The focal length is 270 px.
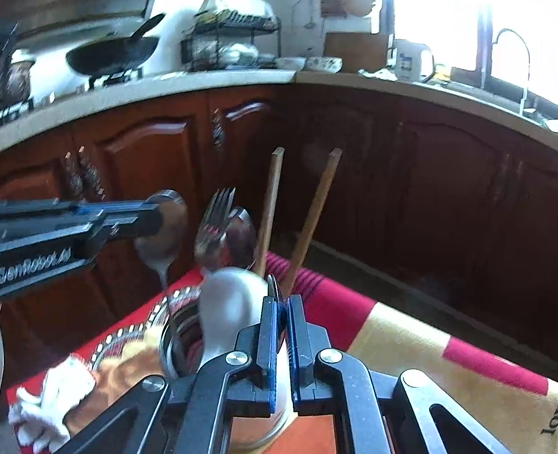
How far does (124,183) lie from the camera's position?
0.61 meters

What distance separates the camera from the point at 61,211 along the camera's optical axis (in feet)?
0.41

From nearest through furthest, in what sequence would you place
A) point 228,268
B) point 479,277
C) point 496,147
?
point 228,268
point 496,147
point 479,277

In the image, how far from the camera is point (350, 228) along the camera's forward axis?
3.456ft

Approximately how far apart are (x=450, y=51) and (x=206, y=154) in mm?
1303

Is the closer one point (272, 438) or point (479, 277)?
point (272, 438)

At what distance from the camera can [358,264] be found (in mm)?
1098

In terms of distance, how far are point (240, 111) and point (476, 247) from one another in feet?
2.96

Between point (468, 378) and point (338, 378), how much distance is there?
0.785ft

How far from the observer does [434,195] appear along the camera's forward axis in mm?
760

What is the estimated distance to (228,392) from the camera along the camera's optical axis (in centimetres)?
6.6

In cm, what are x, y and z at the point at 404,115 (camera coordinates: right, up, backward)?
(39.2, 35.0, -72.0)

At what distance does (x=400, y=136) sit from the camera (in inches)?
30.05

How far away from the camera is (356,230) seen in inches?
40.97

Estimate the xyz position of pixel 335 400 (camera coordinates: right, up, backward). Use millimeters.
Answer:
(16, -50, -64)

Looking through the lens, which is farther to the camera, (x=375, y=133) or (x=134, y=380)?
(x=375, y=133)

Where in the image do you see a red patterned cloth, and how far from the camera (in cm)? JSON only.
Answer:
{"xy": [425, 341], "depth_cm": 22.8}

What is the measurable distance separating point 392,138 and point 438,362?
742 mm
